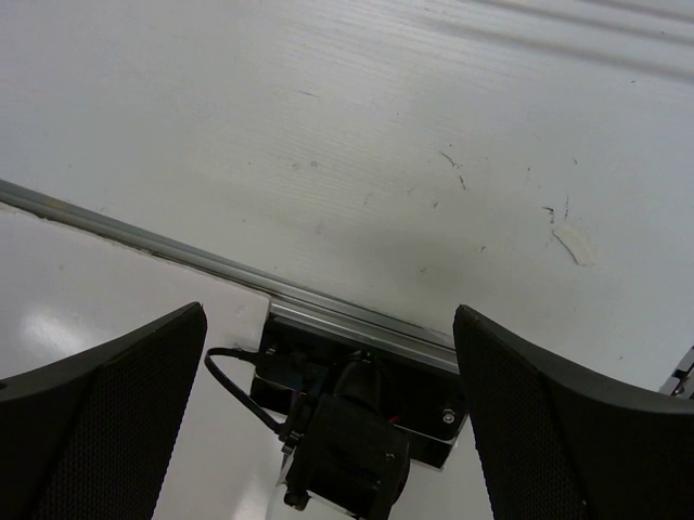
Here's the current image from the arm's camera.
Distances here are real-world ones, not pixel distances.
(1) Please estimate how far the spot at pixel (x=549, y=402) lies from the spot at pixel (x=159, y=276).
Solution: 0.39 m
(2) How far back from the lens is the spot at pixel (x=549, y=402)?
Solution: 0.08 m
(3) Estimate the distance from the camera to the spot at pixel (x=159, y=276).
Solution: 0.40 m
(4) Is the spot at pixel (x=183, y=76) in front of the spot at pixel (x=148, y=338), as seen from the camera?
Solution: No
(5) Check: the spot at pixel (x=347, y=24) nearer than 0.62 m to camera?
Solution: Yes
